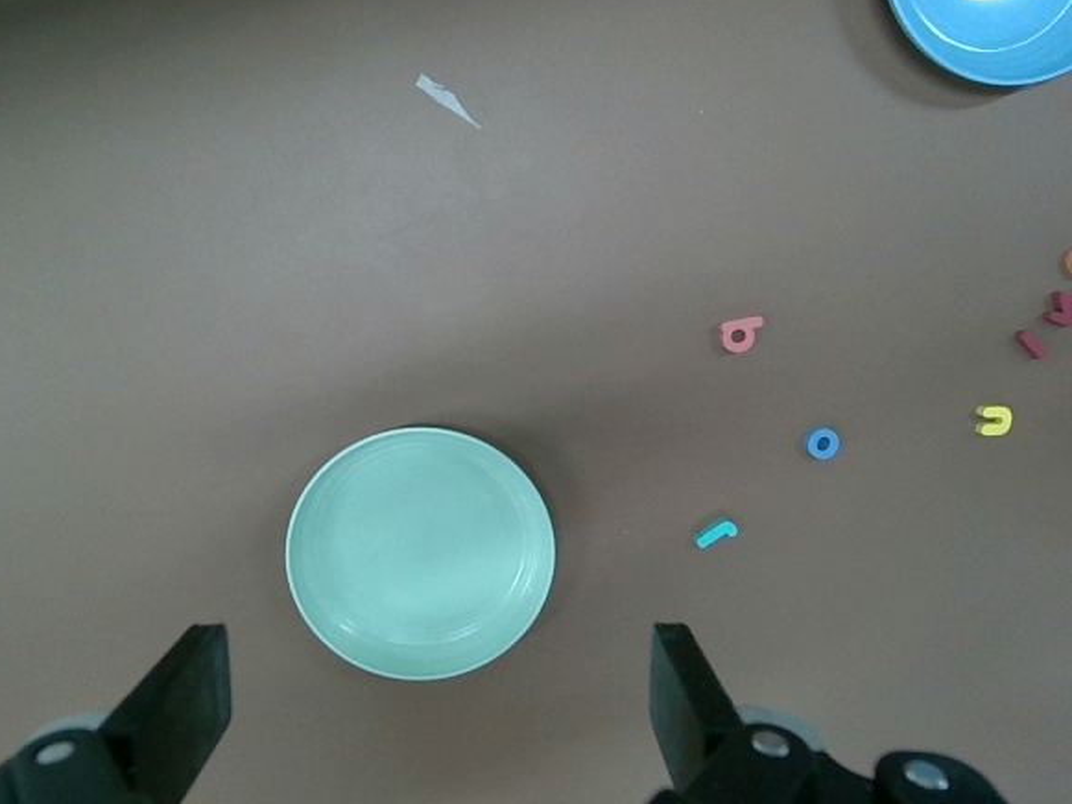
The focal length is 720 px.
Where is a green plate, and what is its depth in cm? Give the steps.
Position in the image: (421, 541)
Edges: (295, 512), (544, 595)
Span in pixels = sqrt((544 - 295)**2 + (595 - 512)**2) = 262 px
Actual span ~ 19.6 cm
Depth = focal length * actual span / span in pixels = 720 * 19.6 / 262 = 53.9 cm
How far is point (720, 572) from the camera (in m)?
0.57
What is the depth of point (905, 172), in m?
0.53
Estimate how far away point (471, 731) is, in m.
0.58
